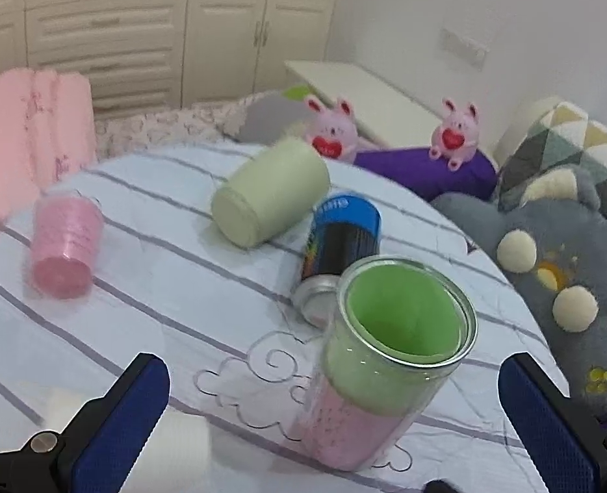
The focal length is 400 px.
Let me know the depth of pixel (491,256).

806 millimeters

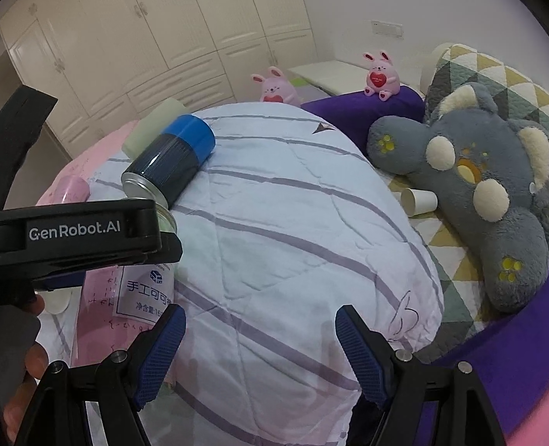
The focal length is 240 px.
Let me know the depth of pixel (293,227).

180 millimeters

